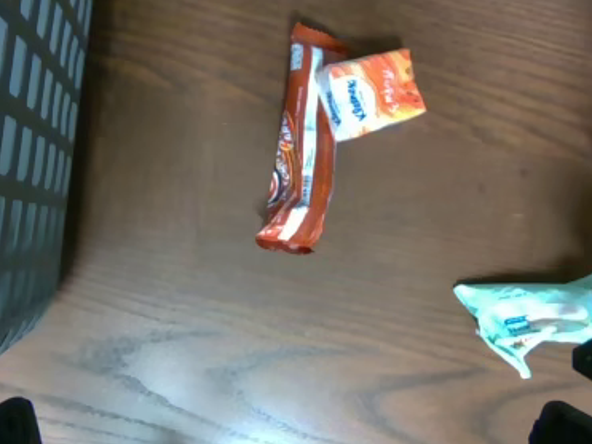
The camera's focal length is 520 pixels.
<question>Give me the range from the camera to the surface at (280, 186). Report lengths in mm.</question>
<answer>397 mm</answer>
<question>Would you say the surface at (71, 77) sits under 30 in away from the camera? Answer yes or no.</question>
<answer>yes</answer>
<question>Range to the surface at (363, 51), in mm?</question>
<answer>420 mm</answer>
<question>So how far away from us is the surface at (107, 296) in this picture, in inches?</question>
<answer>15.4 in</answer>
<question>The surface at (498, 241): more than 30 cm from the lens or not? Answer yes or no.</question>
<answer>yes</answer>
